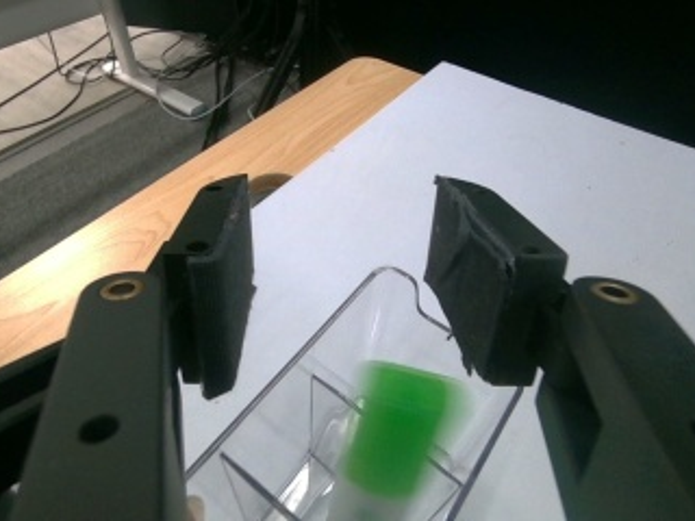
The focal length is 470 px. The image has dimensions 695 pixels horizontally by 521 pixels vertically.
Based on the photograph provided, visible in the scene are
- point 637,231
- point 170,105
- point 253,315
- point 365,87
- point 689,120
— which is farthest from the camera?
point 170,105

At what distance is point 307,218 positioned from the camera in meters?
0.333

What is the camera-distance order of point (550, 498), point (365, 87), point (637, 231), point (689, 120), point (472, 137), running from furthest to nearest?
1. point (689, 120)
2. point (365, 87)
3. point (472, 137)
4. point (637, 231)
5. point (550, 498)

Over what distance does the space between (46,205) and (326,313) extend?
1.230 meters

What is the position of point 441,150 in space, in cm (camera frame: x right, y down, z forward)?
(7.7, -9.0, 39.5)

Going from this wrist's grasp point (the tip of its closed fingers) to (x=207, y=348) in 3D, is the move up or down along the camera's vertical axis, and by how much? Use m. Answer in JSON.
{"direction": "down", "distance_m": 0.021}

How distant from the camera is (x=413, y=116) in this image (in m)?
0.427

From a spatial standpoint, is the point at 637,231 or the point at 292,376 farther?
the point at 637,231

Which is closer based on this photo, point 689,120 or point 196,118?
point 689,120

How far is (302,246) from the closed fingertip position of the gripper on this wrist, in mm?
209

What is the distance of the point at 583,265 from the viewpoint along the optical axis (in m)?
0.320

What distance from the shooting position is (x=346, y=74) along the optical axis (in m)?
0.514

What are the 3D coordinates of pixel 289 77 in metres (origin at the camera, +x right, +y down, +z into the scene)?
(-0.186, -0.584, 1.488)

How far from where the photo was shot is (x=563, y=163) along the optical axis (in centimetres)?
39.2

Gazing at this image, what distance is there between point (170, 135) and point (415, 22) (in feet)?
2.628

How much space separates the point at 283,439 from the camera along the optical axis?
0.544 ft

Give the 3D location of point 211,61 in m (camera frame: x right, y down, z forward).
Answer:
(-0.516, -0.752, 1.744)

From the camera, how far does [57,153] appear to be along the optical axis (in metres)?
1.352

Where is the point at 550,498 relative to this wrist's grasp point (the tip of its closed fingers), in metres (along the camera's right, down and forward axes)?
(0.096, 0.113, 0.114)

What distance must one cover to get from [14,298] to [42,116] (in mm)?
1496

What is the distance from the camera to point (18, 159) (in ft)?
4.325

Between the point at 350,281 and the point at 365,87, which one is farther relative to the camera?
the point at 365,87

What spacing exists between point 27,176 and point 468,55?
1.231 m

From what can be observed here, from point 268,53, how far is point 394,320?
180.9cm

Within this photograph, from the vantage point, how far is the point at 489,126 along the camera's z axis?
42.1 centimetres

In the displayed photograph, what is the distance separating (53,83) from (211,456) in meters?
1.924

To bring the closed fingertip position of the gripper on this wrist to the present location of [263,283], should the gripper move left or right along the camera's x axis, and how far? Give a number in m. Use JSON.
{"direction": "left", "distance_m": 0.049}
